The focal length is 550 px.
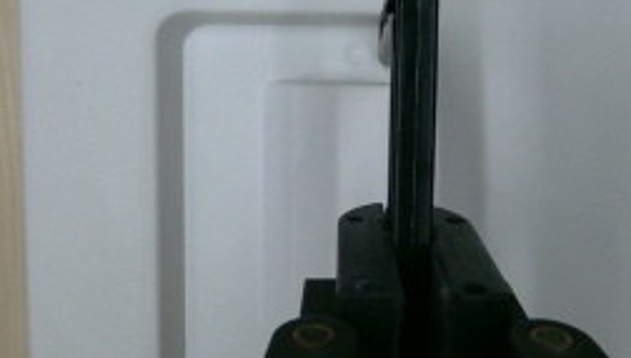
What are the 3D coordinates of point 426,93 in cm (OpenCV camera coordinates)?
(1.8, -1.4, 8.7)

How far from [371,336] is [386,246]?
0.064ft

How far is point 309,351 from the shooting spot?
6.7 cm

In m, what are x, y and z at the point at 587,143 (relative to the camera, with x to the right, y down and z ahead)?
(0.089, -0.011, 0.174)

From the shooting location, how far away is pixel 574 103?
0.17 metres

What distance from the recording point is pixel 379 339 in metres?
0.07

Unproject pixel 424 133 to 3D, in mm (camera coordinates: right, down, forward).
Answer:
(18, -7, 88)

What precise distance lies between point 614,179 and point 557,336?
0.12 m

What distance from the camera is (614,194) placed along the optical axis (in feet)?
0.57

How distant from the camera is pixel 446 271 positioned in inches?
3.19

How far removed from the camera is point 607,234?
17.4cm

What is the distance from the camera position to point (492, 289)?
75mm

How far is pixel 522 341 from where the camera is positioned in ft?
0.22

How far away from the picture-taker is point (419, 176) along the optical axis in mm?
88
